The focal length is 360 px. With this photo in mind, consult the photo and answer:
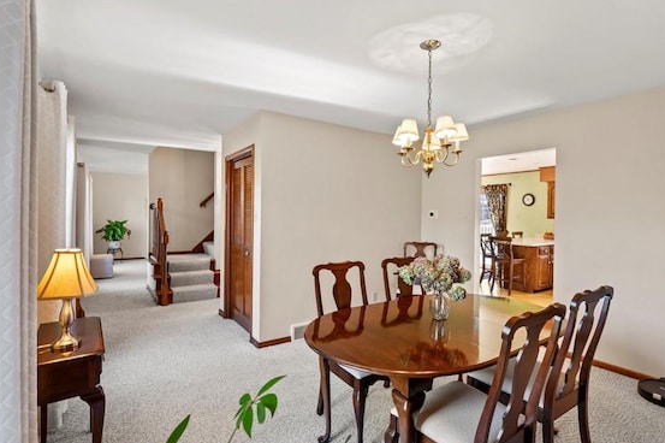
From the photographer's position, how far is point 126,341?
3919 millimetres

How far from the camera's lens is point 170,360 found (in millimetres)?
3415

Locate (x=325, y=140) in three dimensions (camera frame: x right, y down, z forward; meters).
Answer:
(-0.07, -0.92, 4.12)

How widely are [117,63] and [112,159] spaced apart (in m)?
5.68

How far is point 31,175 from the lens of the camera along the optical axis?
1256 millimetres

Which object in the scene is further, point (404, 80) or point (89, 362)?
point (404, 80)

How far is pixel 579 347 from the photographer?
169cm

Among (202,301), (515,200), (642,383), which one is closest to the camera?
(642,383)

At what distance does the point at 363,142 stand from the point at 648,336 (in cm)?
333

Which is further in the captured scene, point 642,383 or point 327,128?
point 327,128

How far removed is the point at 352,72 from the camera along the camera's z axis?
271 cm

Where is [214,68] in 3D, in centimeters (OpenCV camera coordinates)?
(-85, -112, 269)

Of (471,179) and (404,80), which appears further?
(471,179)

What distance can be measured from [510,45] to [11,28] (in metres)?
2.37

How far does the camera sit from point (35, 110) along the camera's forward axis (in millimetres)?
1248

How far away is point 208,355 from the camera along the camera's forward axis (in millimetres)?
3525

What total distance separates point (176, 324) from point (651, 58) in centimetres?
508

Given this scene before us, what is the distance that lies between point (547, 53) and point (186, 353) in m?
3.87

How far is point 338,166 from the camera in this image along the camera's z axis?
4.24 meters

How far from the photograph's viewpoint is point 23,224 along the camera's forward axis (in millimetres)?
1138

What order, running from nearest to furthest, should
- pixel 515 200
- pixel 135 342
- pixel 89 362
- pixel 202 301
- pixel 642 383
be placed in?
pixel 89 362 → pixel 642 383 → pixel 135 342 → pixel 202 301 → pixel 515 200

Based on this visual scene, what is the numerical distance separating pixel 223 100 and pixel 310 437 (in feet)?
9.28

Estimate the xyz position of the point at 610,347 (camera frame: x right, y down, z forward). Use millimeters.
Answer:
(2486, 1121, 3136)
